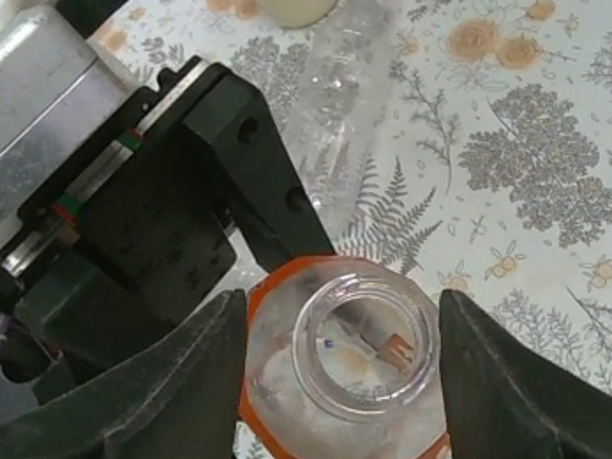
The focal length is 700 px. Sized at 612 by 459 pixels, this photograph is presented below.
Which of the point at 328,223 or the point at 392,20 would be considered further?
the point at 392,20

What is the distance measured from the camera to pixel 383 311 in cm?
16.7

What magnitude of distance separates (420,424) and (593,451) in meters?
0.105

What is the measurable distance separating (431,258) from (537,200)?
8.2 cm

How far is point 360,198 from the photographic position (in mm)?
525

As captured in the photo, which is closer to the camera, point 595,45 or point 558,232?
point 558,232

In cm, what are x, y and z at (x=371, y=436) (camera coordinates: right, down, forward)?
(1.6, 4.9, 16.4)

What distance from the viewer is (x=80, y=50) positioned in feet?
0.450

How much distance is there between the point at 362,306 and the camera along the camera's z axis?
167mm

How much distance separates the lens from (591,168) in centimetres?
44.6

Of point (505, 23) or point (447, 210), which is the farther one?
point (505, 23)

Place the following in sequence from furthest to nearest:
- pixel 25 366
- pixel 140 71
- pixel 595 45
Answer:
pixel 140 71 → pixel 25 366 → pixel 595 45

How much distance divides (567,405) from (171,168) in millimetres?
143

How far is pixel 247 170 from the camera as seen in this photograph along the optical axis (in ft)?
0.663

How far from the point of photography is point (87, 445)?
0.226 ft

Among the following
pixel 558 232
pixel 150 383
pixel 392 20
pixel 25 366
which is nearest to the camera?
pixel 150 383

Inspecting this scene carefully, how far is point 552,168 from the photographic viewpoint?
459mm

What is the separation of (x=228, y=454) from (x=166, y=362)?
3.9cm

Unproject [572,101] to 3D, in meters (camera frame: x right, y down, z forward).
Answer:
(0.186, -0.089, 0.470)

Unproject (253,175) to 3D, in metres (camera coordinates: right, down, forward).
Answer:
(-0.015, -0.016, 0.205)

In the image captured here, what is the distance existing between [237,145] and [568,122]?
340 millimetres

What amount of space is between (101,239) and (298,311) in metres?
0.061

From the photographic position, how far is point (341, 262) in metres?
0.177
